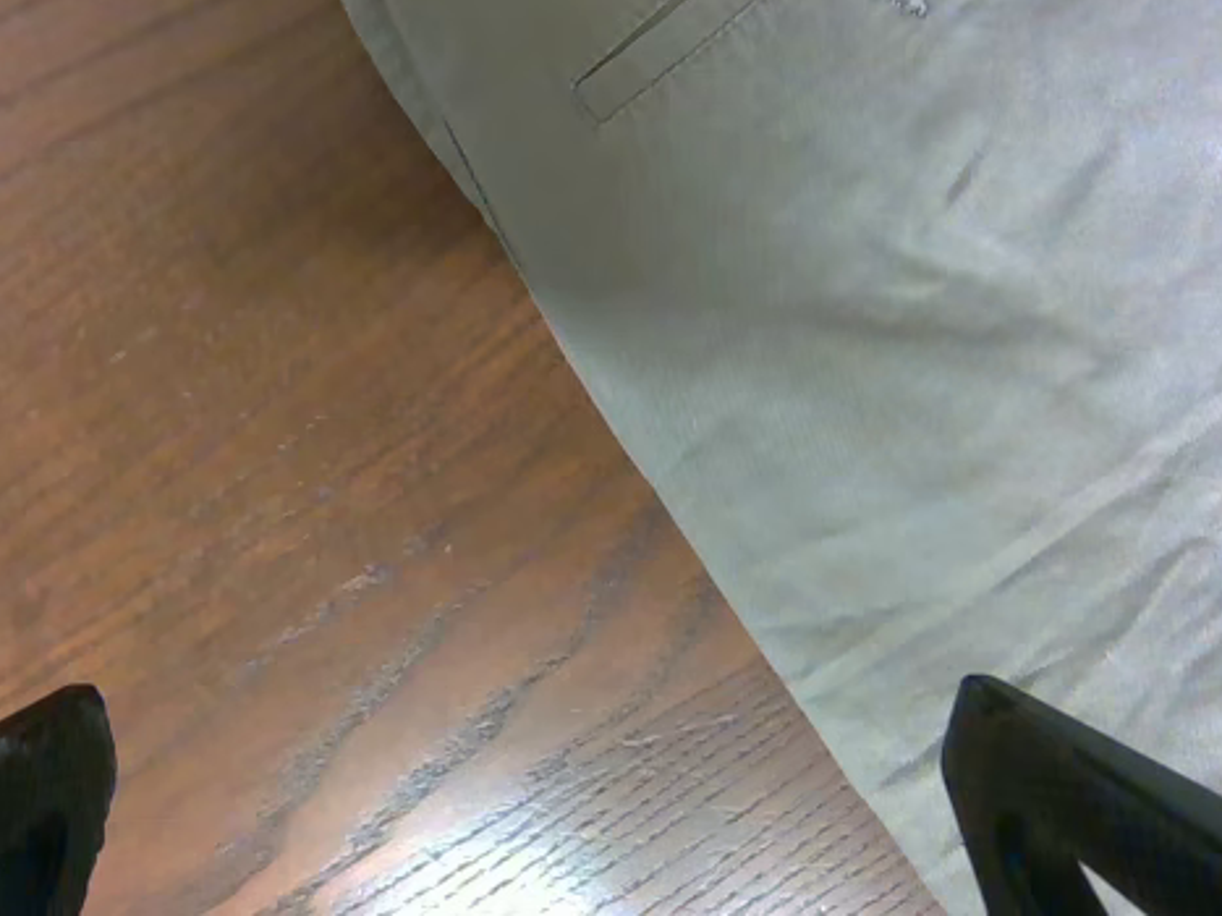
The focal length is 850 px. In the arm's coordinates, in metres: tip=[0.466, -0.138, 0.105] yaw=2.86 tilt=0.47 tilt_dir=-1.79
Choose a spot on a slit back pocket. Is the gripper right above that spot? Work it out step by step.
Slit back pocket: pixel (694, 27)
Where the gripper would land: (538, 605)
Offset right in the image ≈ 0.035 m
Offset up in the image ≈ 0.132 m
Image right, in the arm's axes = (cos(yaw), sin(yaw)) = (cos(2.86), sin(2.86)) = (-0.961, 0.278)
Image up, in the arm's axes = (-sin(yaw), cos(yaw)) = (-0.278, -0.961)
Move = offset right · image right + offset up · image up = 0.035 · (-0.961, 0.278) + 0.132 · (-0.278, -0.961) = (-0.070, -0.117) m
New position = tip + move = (0.466, -0.138) + (-0.070, -0.117) = (0.396, -0.255) m
Distance to move = √((-0.070)² + (-0.117)²) = 0.136 m
Lined up (within 0.02 m)? 0.136 ≥ 0.02, so no
